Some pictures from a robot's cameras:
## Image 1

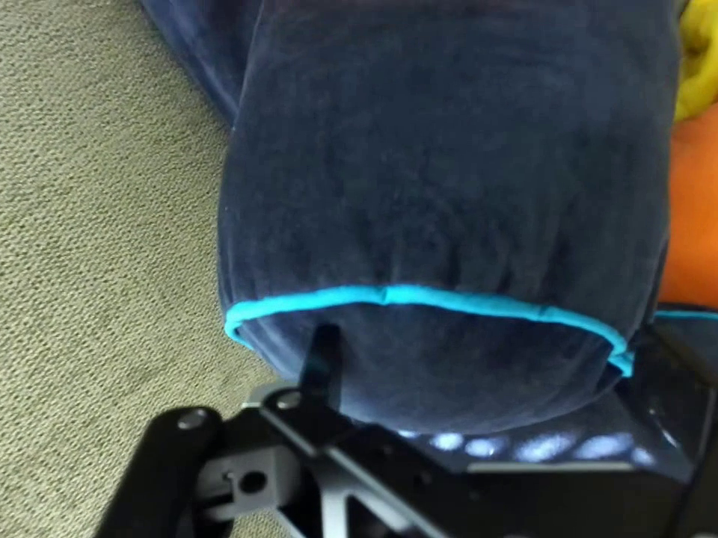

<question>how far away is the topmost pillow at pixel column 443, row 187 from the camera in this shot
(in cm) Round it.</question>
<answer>15 centimetres.</answer>
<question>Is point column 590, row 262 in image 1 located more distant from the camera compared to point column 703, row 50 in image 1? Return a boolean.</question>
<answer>False</answer>
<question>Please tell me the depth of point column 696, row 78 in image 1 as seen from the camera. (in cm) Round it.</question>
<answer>38 centimetres.</answer>
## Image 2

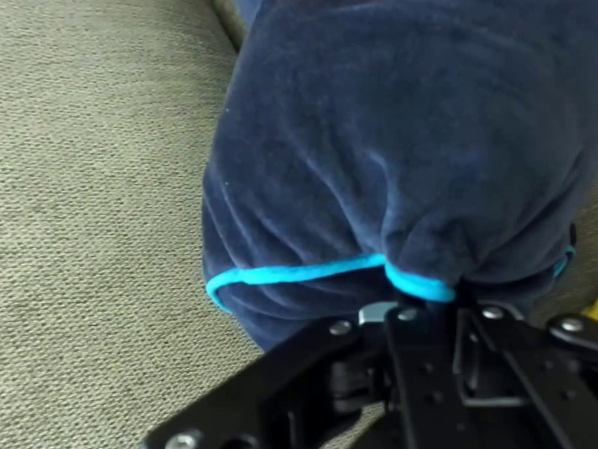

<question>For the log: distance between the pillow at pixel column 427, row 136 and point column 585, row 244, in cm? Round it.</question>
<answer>33 centimetres.</answer>
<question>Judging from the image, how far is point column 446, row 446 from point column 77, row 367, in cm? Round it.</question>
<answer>25 centimetres.</answer>
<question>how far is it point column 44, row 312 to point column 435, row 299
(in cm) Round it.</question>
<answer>23 centimetres.</answer>
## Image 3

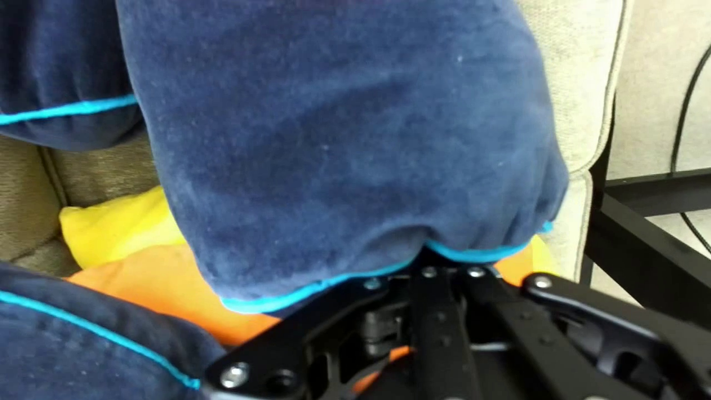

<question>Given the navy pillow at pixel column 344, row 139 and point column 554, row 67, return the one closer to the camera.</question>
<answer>The navy pillow at pixel column 344, row 139.</answer>
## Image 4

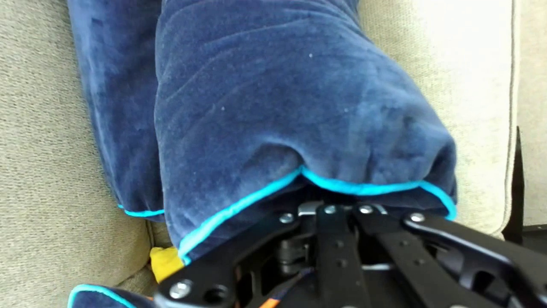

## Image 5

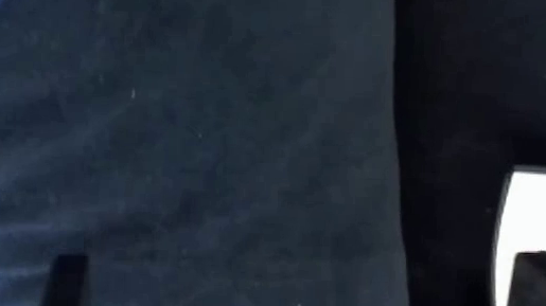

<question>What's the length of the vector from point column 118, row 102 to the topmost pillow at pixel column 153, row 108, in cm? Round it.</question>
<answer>1 centimetre.</answer>
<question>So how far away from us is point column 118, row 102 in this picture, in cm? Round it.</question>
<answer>19 centimetres.</answer>
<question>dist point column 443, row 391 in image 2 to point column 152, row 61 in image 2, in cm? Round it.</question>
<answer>34 centimetres.</answer>
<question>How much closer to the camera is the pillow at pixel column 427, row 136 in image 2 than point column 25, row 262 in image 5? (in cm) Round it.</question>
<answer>6 centimetres.</answer>
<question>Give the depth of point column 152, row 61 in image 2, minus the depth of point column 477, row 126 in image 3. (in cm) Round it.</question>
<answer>25 centimetres.</answer>
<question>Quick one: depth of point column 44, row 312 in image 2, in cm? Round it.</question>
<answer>27 centimetres.</answer>
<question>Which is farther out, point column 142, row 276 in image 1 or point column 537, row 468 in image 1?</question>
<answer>Point column 142, row 276 in image 1.</answer>
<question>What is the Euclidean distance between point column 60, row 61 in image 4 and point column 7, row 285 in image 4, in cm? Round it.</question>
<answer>22 centimetres.</answer>
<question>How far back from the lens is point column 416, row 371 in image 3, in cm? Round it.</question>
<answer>8 centimetres.</answer>
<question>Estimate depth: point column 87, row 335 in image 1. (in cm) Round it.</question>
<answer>31 centimetres.</answer>
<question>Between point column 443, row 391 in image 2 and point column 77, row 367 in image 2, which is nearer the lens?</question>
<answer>Point column 443, row 391 in image 2.</answer>
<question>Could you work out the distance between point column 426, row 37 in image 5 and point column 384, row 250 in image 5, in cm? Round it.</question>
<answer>7 centimetres.</answer>
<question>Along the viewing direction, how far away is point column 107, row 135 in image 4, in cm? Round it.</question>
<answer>32 centimetres.</answer>
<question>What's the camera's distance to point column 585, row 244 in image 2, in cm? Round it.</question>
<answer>40 centimetres.</answer>
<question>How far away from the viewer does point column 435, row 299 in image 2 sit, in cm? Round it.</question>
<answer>13 centimetres.</answer>
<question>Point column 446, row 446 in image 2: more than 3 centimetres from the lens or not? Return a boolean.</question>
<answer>True</answer>
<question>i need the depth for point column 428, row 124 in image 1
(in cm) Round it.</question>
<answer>15 centimetres.</answer>
